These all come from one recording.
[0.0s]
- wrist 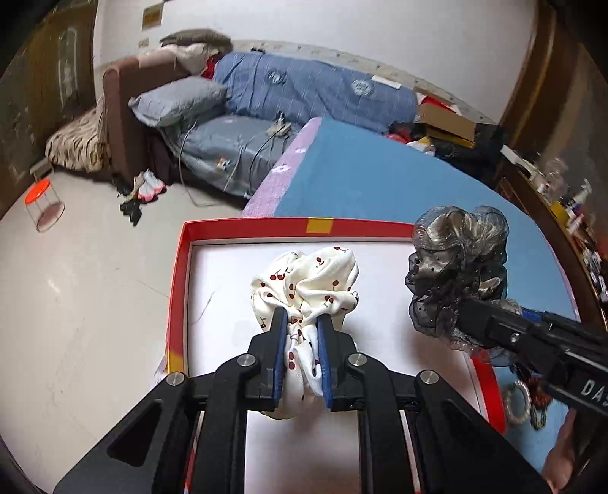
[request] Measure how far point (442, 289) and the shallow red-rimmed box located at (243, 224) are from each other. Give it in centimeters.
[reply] 16.1 centimeters
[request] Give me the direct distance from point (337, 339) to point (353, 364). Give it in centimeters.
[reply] 1.6 centimeters
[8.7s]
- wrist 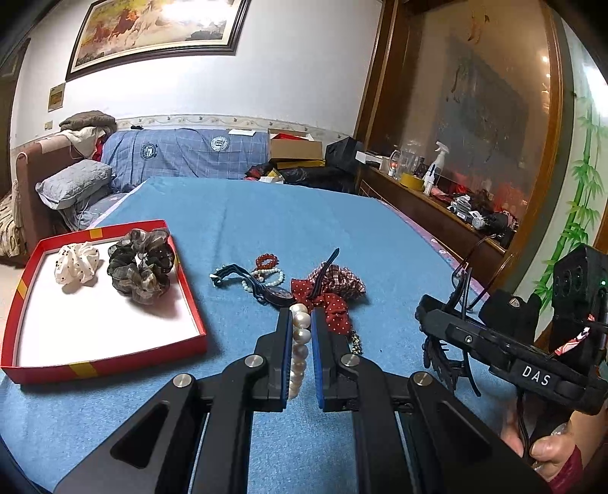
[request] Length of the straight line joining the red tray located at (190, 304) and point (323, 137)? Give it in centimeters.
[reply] 194.4 centimeters
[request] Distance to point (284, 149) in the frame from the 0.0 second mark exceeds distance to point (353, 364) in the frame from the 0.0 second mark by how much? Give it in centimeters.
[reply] 106.1 centimeters
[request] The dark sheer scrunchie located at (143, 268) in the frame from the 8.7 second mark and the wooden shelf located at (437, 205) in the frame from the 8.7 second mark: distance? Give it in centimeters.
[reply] 88.6 centimeters
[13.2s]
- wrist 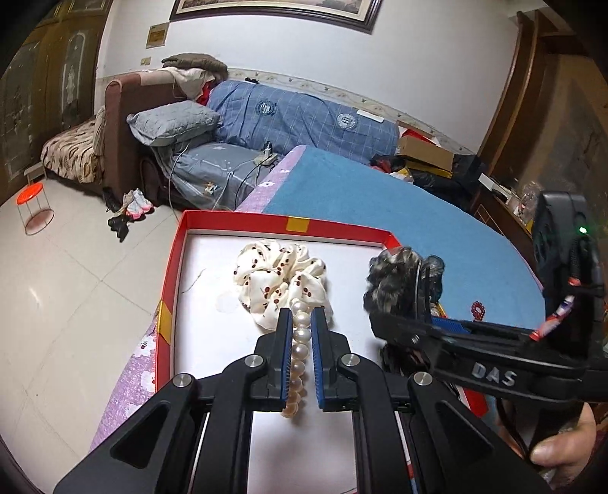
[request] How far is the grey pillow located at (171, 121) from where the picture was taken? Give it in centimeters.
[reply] 104.7 centimeters
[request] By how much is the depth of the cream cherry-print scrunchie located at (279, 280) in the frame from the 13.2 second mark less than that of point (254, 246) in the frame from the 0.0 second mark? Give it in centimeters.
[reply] 4.5 centimeters
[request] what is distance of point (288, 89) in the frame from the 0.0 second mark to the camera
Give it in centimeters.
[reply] 125.5 centimeters
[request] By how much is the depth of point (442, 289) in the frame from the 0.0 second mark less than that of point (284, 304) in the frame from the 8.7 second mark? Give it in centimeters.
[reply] 16.5 centimeters
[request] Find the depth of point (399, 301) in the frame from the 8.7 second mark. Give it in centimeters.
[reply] 35.1 centimeters
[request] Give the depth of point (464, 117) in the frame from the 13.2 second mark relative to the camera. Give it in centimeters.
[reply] 129.8 centimeters
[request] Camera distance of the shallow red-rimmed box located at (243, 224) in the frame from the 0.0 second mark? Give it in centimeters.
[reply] 19.8 centimeters
